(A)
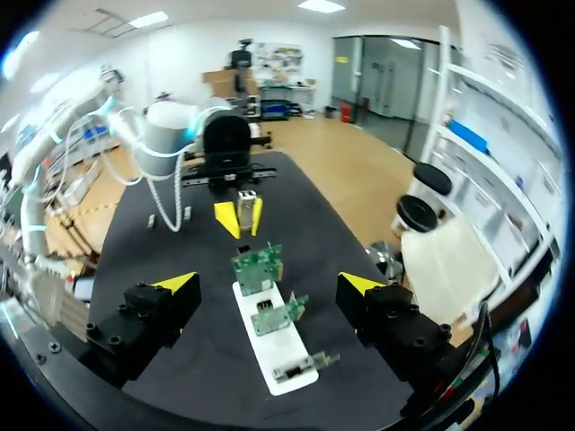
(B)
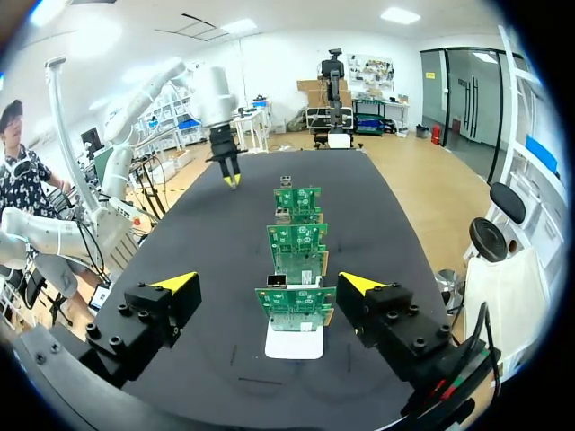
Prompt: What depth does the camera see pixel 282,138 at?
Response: 337 centimeters

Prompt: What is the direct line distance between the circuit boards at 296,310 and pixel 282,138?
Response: 351 centimeters

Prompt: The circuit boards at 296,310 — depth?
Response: 16 centimeters

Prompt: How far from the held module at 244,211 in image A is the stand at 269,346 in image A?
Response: 22 centimeters

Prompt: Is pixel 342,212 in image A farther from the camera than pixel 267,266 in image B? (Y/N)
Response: Y

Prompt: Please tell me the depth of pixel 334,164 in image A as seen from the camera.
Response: 225 centimeters

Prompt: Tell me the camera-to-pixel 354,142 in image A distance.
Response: 290 centimeters

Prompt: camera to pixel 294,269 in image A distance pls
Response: 37 centimeters

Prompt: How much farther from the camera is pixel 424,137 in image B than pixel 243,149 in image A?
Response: 275 centimeters

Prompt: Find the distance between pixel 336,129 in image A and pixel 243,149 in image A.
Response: 359 centimeters

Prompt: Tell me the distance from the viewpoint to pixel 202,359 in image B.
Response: 20 centimeters

